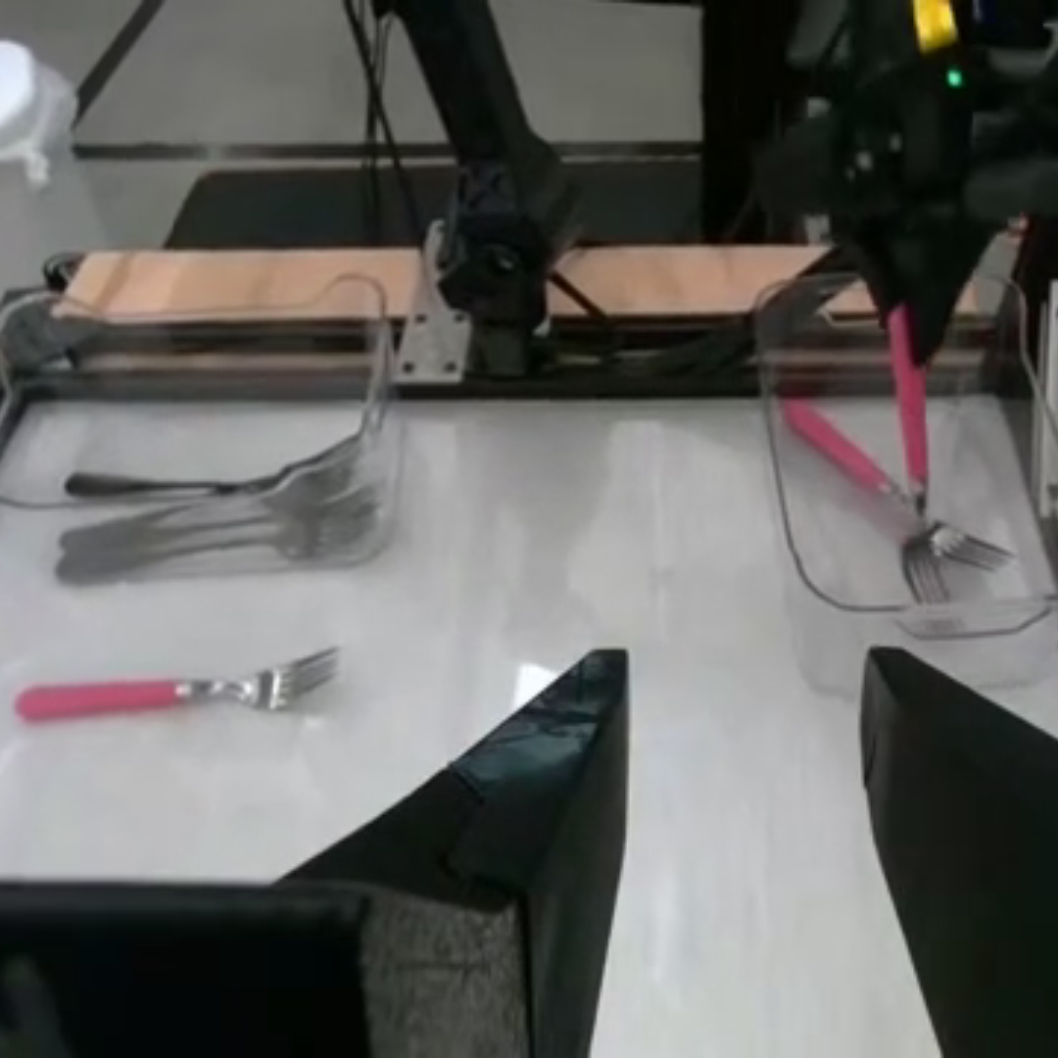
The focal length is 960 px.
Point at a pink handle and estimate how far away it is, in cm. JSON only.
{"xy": [77, 700], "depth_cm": 54.3}
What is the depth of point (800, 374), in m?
0.686
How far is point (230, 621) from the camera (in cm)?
58.4
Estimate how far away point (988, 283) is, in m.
0.645
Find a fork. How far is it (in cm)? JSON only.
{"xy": [268, 692], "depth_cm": 54.8}
